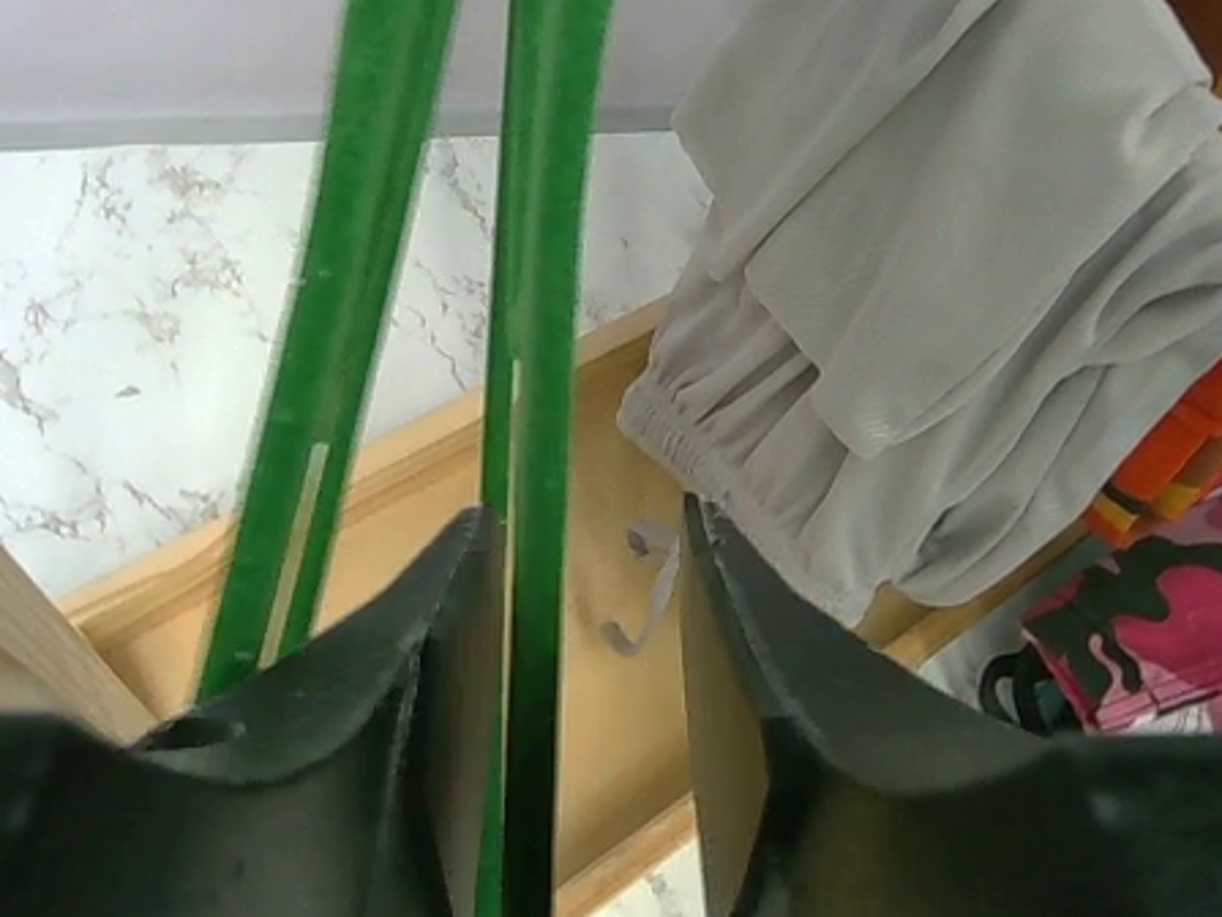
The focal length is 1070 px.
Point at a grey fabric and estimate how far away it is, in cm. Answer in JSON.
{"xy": [994, 230], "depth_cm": 28.3}
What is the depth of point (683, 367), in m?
0.471
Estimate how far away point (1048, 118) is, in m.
0.268
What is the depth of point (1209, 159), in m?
0.254
